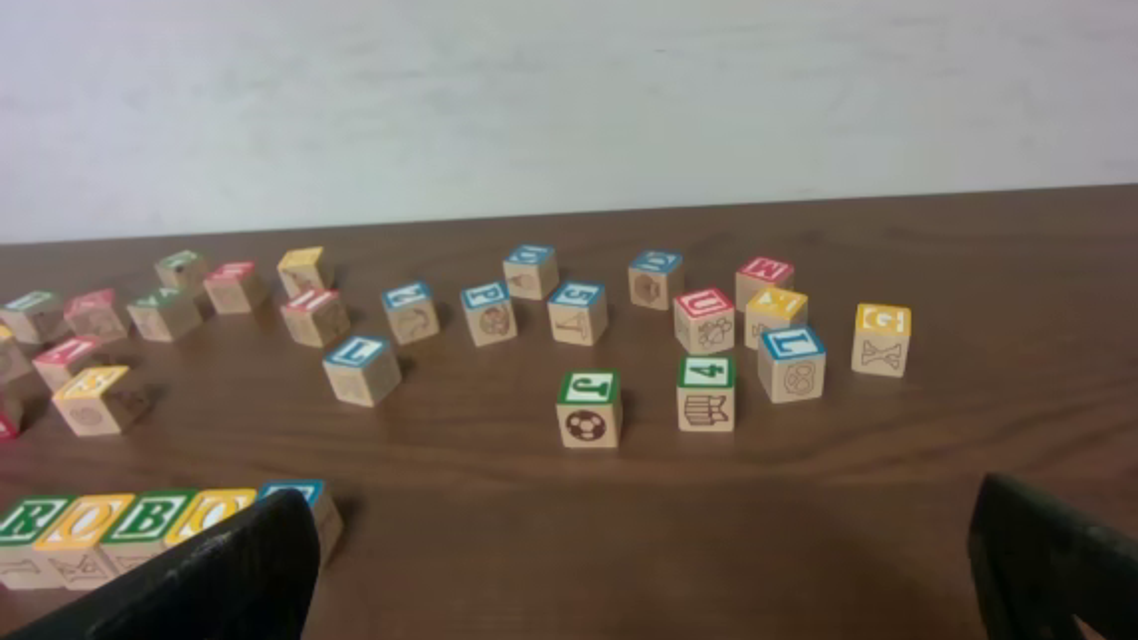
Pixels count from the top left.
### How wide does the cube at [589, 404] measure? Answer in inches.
1.3

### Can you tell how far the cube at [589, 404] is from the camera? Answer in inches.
13.2

